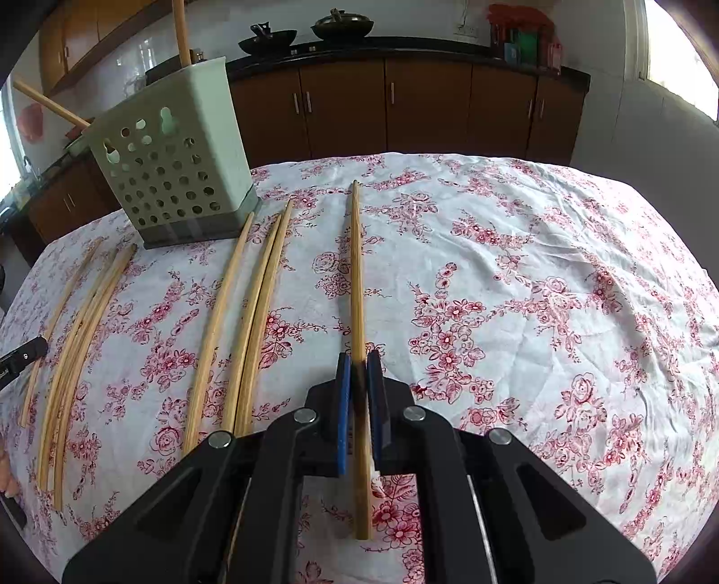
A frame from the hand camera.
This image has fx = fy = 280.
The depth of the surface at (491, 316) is 14.6 centimeters.
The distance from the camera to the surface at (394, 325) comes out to 14.7 centimeters.
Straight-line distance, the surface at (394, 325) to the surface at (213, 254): 15.4 centimeters.
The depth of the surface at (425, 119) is 112.7 centimeters.
